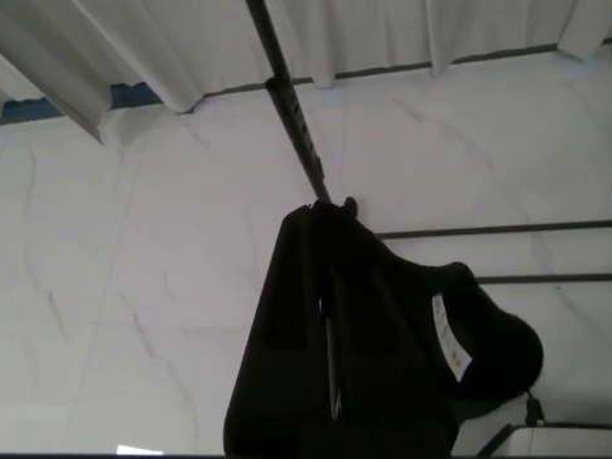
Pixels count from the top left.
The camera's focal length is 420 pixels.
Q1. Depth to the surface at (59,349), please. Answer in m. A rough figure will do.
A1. Depth: 1.3 m.

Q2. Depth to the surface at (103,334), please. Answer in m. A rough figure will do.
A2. Depth: 1.3 m.

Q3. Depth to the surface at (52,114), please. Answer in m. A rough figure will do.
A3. Depth: 1.8 m.

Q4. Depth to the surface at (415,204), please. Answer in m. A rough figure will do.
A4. Depth: 1.3 m.

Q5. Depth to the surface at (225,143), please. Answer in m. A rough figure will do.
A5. Depth: 1.5 m.

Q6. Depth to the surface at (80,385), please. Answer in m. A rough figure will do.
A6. Depth: 1.2 m.

